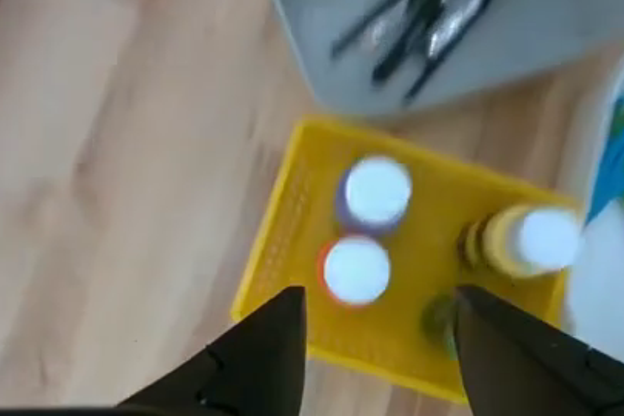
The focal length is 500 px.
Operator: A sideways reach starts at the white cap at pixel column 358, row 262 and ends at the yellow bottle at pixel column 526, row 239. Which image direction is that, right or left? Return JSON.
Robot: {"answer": "right"}
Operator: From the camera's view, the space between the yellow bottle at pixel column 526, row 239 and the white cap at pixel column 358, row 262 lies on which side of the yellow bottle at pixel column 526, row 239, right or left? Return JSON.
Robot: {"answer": "left"}
